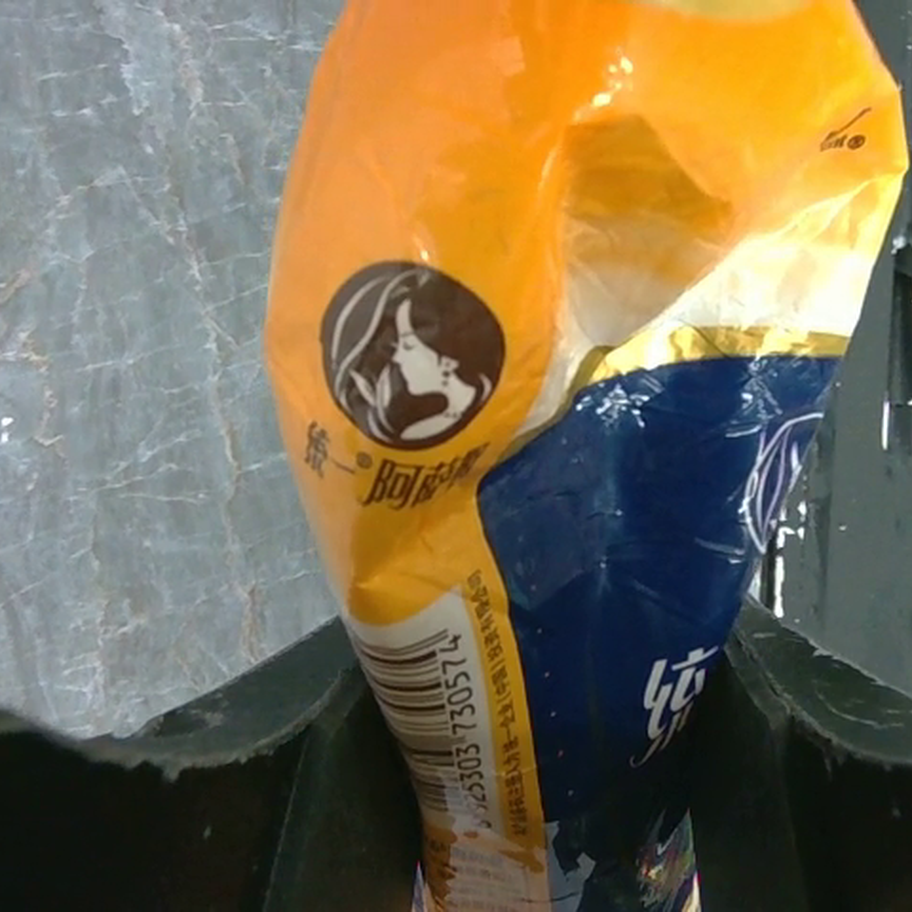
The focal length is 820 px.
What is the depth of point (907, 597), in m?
0.309
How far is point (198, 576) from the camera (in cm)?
30.4
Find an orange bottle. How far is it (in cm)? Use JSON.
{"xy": [567, 380], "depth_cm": 7.2}
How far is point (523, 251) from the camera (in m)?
0.066
